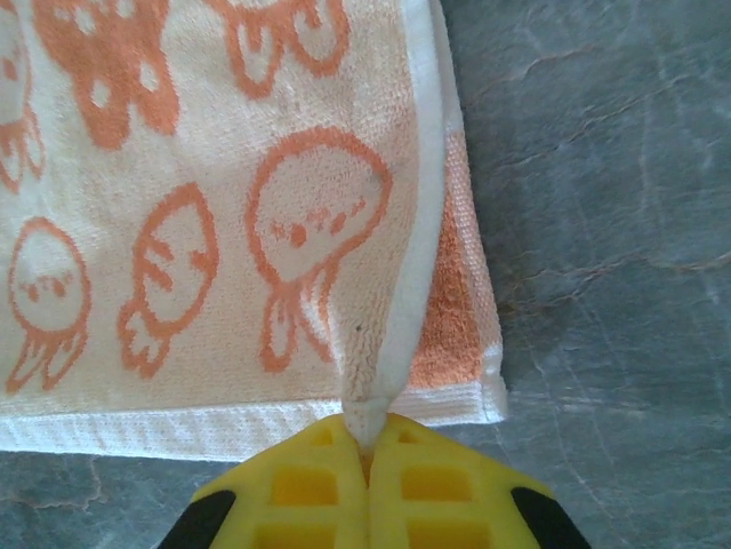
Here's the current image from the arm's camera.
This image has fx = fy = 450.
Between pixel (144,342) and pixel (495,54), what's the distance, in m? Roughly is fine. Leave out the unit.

0.14

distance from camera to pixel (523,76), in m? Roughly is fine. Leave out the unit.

0.11

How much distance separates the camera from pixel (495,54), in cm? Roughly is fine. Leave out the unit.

11

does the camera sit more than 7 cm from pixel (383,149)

yes

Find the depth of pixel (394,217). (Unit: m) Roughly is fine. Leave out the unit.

0.11

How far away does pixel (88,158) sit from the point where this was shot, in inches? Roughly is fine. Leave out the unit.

6

